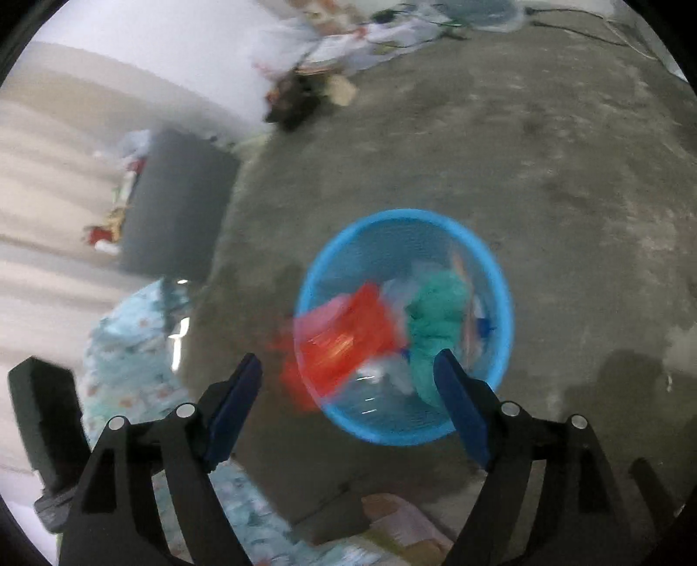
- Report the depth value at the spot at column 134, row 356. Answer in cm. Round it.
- That's 38 centimeters.
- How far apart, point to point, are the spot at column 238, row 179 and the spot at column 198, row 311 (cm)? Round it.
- Around 59 centimeters.
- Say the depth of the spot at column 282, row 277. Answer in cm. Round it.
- 72 centimeters, roughly.
